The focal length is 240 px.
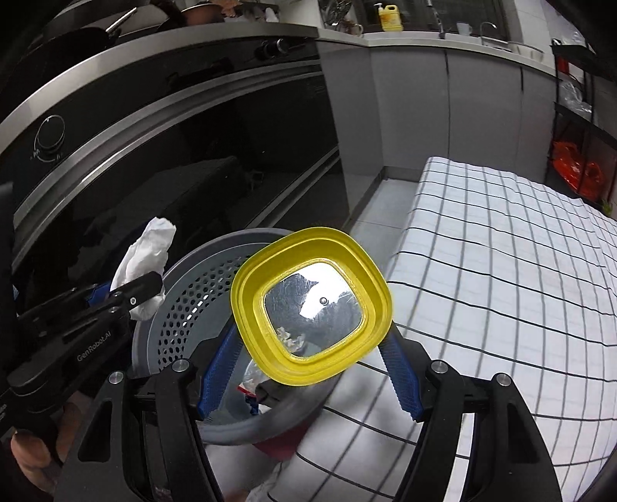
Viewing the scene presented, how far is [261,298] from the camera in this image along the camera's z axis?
0.119 metres

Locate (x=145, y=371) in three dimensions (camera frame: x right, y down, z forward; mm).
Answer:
(-187, 124, 202)

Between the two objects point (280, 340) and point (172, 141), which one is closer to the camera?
point (280, 340)

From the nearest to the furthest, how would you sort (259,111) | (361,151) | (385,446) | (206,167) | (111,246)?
1. (385,446)
2. (111,246)
3. (206,167)
4. (259,111)
5. (361,151)

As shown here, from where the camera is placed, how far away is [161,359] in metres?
0.247

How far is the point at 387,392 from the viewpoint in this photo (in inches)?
6.48

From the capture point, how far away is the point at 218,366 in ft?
0.263

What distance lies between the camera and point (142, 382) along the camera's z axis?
0.066m

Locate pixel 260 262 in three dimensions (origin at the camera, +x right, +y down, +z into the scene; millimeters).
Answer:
(-26, -1, 122)

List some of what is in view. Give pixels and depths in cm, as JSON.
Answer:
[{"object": "yellow lid", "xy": [308, 305], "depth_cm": 11.6}]

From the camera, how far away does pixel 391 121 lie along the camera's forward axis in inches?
38.48

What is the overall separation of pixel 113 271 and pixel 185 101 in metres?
0.282

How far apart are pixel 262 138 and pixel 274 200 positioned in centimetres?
14.7

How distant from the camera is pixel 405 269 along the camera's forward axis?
0.247 meters

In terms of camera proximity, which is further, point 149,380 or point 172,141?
point 172,141

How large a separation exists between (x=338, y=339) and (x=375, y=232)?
2.985 ft

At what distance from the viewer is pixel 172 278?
0.298m

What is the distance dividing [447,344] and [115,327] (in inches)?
9.60
